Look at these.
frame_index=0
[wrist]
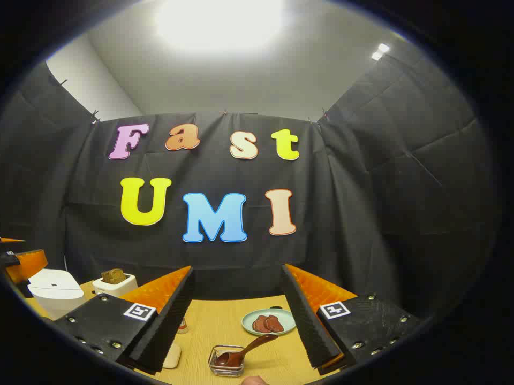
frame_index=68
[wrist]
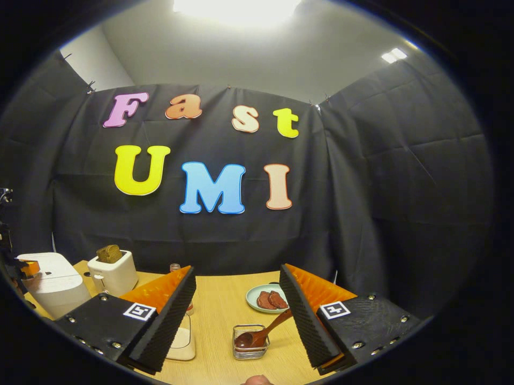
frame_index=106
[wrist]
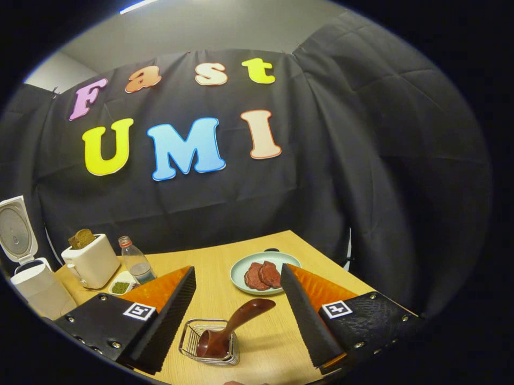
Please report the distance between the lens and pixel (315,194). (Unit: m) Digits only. 0.854
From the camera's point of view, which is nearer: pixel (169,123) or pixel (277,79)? pixel (169,123)
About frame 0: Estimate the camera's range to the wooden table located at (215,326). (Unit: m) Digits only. 0.443
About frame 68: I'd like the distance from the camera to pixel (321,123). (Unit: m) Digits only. 1.207
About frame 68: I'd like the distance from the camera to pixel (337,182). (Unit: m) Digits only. 0.994
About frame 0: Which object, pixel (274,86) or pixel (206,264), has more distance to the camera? pixel (274,86)
